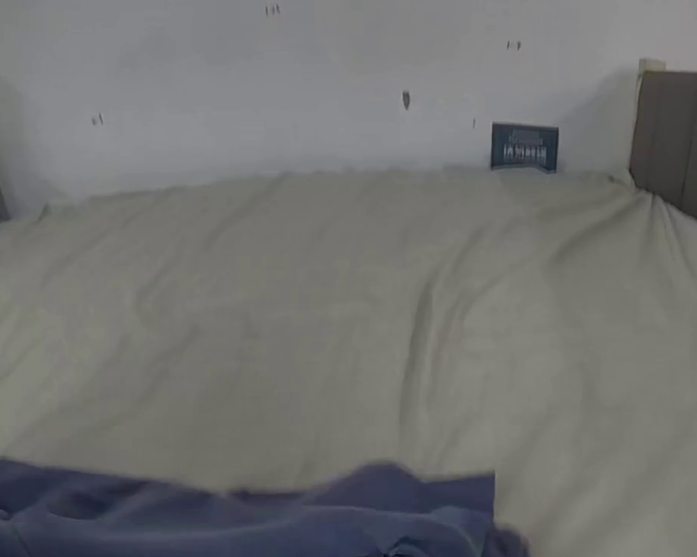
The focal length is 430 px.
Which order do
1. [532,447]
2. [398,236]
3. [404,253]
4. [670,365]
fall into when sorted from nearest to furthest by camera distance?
[532,447] → [670,365] → [404,253] → [398,236]

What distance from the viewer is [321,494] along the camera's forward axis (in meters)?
0.23

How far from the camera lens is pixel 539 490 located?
0.22 metres

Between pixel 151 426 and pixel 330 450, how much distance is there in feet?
0.49

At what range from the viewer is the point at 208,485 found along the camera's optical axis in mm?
252

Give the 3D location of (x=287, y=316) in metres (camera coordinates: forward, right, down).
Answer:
(0.431, -0.061, 0.036)

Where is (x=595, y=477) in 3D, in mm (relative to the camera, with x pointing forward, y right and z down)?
(219, 155, 118)

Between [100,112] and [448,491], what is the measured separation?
1.53 meters

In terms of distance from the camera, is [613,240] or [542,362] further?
[613,240]

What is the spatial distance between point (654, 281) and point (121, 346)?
595 millimetres

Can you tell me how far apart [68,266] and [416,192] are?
2.109 feet

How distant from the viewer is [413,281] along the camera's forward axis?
46.6cm

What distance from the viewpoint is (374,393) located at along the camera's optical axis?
1.040ft

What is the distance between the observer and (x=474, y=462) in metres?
0.25

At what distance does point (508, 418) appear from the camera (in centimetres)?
27.6

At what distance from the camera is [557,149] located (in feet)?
3.48

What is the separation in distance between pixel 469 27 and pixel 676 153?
58.8 cm

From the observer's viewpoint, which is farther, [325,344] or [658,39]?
[658,39]

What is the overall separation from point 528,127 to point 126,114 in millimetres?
1185

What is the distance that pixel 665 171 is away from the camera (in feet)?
2.37

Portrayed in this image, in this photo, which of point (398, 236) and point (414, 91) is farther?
point (414, 91)

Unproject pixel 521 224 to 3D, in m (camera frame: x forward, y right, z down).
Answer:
(0.592, 0.244, -0.086)

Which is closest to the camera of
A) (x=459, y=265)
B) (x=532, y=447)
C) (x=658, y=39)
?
(x=532, y=447)
